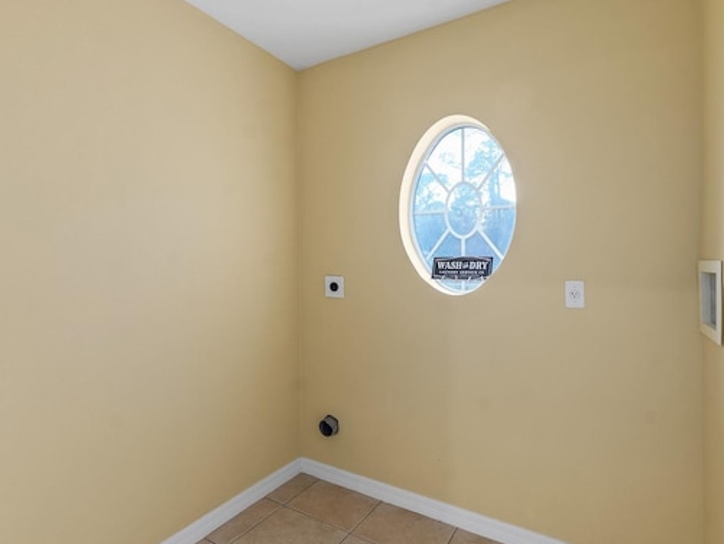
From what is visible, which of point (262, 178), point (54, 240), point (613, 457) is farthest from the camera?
point (262, 178)

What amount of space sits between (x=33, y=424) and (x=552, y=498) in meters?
2.12

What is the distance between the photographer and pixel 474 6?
2.07 m

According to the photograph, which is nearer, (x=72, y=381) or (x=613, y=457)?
(x=72, y=381)

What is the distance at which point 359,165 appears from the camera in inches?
96.6

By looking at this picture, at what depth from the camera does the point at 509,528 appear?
6.84 feet

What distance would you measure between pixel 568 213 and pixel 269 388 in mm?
1803

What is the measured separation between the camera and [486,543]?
6.84 feet

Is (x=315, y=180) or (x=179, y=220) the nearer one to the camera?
(x=179, y=220)

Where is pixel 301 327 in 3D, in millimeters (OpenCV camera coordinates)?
(-392, 350, 2705)

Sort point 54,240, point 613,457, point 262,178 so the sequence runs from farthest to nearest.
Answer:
point 262,178 → point 613,457 → point 54,240

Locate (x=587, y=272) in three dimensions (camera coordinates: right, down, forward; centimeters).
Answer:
(96, 0, 191)

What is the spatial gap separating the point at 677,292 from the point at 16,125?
2.49m

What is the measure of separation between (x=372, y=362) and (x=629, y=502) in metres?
1.27

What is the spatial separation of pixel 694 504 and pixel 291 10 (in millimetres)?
2711

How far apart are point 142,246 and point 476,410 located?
1731 mm

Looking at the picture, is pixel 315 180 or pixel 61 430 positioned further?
pixel 315 180

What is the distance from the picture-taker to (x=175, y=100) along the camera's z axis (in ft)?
6.26

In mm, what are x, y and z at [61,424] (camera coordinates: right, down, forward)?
(-1098, 555, 1506)

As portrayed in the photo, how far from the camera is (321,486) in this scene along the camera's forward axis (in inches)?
99.8

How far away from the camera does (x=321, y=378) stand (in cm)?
263

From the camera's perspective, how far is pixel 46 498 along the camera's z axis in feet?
4.81

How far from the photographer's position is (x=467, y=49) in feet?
7.01
